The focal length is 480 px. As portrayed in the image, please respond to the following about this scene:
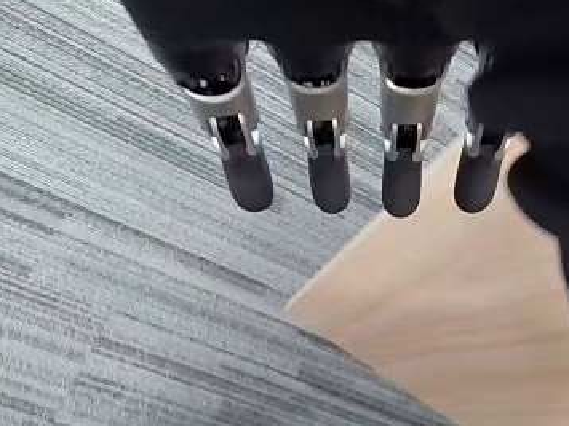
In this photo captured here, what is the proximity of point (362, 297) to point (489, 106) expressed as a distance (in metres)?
0.356

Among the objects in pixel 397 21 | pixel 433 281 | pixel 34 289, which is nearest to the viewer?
pixel 397 21

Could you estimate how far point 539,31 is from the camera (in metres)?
0.044

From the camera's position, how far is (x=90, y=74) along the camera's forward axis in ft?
2.230

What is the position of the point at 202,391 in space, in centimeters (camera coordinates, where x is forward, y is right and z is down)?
(55.5, -9.3, 20.3)

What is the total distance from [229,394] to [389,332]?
0.753ft

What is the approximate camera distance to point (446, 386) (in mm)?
459

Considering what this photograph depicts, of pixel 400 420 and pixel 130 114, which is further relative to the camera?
pixel 130 114

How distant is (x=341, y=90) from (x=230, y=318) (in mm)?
490

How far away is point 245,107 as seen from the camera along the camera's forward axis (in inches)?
5.05

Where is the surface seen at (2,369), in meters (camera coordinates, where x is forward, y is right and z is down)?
(0.529, -0.275, 0.159)

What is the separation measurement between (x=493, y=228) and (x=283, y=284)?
0.413 metres

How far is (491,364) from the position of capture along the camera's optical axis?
359 millimetres

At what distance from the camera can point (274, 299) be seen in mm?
614

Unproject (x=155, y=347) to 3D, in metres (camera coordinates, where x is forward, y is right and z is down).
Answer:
(0.565, -0.142, 0.152)

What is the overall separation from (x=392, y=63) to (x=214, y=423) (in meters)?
0.516

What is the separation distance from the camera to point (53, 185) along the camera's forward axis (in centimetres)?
61.4

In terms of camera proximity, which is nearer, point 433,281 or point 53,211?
point 433,281

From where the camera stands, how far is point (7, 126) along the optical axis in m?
0.630

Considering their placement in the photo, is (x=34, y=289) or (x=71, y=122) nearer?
(x=34, y=289)

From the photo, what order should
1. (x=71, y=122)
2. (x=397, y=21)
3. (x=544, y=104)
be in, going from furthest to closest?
(x=71, y=122)
(x=397, y=21)
(x=544, y=104)

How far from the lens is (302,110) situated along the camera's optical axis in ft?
0.488

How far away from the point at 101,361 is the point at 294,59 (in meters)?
0.513
